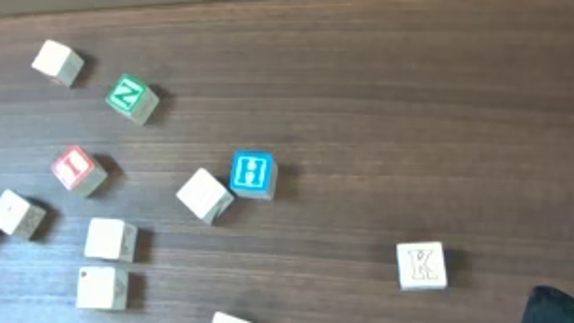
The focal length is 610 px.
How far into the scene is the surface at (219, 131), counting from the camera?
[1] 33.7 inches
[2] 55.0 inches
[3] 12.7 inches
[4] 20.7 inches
4
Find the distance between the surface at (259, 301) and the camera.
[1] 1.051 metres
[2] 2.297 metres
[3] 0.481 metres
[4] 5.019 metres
3
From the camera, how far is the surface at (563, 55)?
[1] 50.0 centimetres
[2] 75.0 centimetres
1
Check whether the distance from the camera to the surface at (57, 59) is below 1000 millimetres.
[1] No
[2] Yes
2
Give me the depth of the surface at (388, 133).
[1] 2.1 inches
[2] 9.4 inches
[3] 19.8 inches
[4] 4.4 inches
3
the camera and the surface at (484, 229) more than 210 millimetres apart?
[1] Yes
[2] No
1
